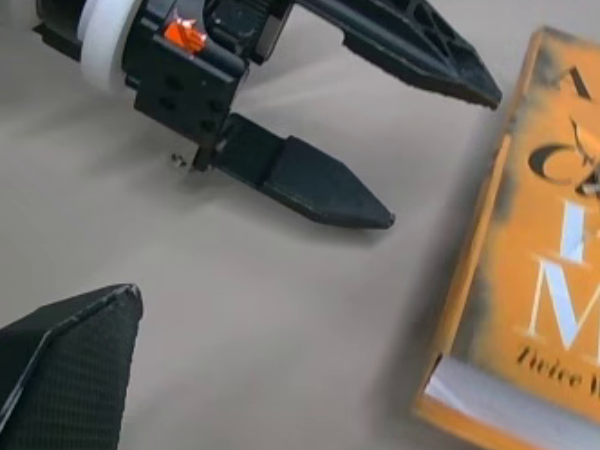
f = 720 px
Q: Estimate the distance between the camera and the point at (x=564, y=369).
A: about 7.8 inches
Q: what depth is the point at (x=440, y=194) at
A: about 13.3 inches
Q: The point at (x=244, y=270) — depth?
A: about 10.8 inches
